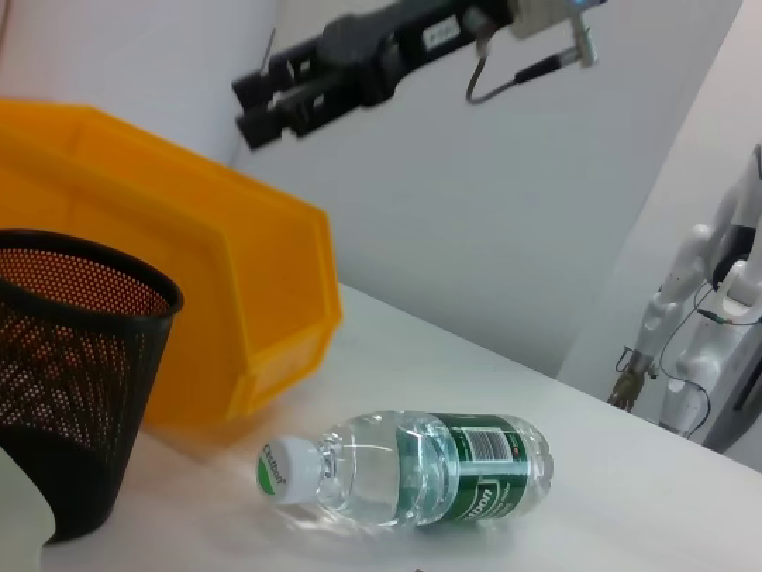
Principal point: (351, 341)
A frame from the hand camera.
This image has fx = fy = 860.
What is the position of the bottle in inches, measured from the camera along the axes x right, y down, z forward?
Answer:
0.8, 2.5, 16.7
